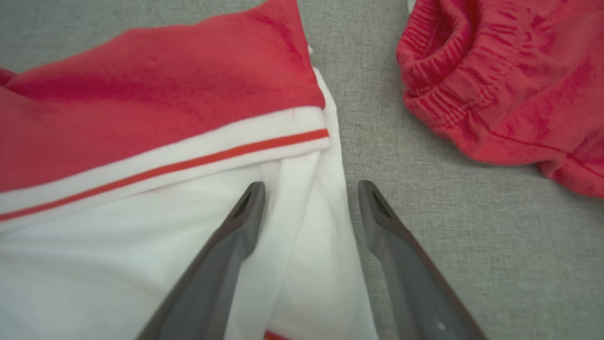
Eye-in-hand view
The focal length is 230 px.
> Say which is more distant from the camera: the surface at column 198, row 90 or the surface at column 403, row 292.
the surface at column 198, row 90
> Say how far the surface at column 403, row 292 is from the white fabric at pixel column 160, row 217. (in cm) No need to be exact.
10 centimeters
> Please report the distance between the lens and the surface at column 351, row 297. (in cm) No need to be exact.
10 centimeters
